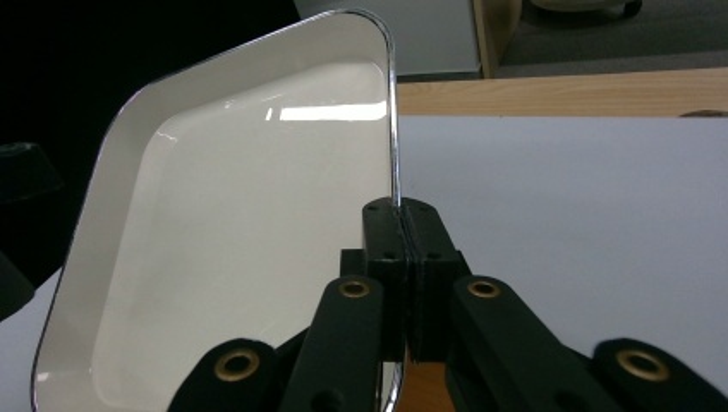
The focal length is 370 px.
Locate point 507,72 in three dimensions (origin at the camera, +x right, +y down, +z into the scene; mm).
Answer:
(557, -513, 1437)

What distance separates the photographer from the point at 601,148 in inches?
10.75

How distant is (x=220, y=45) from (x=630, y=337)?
1216 mm

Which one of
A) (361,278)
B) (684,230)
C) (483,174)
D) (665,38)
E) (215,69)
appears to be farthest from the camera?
(665,38)

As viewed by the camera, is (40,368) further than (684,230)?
No

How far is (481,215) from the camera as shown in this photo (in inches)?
10.57

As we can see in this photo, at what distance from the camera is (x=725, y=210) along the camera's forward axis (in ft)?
0.696

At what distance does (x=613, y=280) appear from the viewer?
0.207 metres

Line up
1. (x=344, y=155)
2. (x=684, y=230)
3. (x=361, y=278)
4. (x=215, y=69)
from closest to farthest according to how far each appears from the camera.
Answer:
(x=361, y=278) → (x=344, y=155) → (x=215, y=69) → (x=684, y=230)

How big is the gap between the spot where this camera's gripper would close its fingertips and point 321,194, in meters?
0.052

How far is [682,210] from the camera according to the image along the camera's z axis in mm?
220

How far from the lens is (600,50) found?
4.372ft

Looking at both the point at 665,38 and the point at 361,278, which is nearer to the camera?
the point at 361,278

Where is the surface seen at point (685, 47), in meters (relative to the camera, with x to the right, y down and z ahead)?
(1.043, -0.512, 1.199)

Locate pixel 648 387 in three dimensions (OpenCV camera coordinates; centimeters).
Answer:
(3.7, 2.4, 4.9)

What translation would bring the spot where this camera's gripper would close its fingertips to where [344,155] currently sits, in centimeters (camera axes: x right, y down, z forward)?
(-1.7, -2.8, 4.7)

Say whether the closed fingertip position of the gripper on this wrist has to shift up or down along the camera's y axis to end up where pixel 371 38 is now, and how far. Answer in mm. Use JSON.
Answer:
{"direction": "up", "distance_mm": 78}

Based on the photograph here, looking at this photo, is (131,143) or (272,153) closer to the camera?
(272,153)

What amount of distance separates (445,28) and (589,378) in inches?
56.78

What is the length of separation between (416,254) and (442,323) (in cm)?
1.5

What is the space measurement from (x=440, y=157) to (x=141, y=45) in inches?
36.66

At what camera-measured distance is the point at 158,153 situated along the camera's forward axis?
8.32 inches

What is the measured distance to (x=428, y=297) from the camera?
0.076m

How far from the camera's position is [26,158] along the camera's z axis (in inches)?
6.64

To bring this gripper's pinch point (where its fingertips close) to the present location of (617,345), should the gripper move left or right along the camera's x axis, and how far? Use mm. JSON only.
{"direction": "right", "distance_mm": 29}

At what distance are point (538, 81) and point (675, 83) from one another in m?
0.112

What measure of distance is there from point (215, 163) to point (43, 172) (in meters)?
0.077
